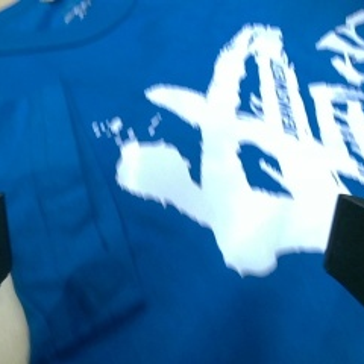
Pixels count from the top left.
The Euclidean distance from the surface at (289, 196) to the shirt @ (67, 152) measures 102 millimetres.
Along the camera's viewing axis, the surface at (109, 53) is 189 millimetres out.
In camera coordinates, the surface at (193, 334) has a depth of 116 millimetres.
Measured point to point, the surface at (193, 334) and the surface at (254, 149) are 89 millimetres apart.
